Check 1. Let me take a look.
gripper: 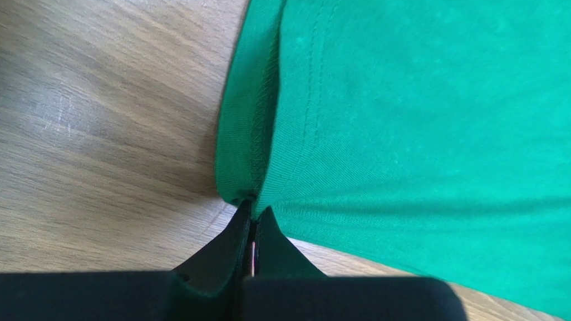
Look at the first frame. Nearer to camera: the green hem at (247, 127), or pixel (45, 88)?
pixel (45, 88)
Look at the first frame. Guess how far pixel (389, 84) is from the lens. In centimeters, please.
about 16.9 cm
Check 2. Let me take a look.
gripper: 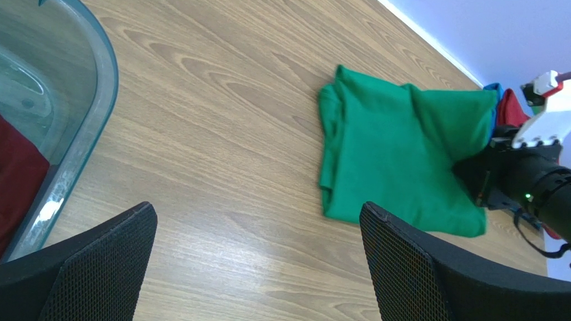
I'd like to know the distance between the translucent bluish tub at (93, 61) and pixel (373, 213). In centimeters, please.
about 23.7 cm
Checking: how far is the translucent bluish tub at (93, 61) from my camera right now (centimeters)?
about 26.3 cm
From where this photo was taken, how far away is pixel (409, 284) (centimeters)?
about 9.9 cm
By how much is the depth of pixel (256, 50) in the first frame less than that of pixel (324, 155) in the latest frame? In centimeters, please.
33.5 cm
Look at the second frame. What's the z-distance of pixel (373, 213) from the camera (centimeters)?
about 13.3 cm
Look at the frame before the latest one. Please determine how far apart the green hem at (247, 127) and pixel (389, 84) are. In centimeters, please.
about 6.9 cm
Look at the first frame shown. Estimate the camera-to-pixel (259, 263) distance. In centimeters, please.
about 8.4 cm
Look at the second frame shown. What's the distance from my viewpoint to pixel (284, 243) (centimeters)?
about 41.4 cm
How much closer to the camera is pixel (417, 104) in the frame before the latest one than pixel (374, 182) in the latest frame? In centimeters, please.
32.4 cm
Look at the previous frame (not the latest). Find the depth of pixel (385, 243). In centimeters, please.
about 20.7 cm
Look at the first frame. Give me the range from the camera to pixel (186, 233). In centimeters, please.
about 15.7 cm
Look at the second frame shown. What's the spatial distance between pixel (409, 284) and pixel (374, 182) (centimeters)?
about 41.3 cm
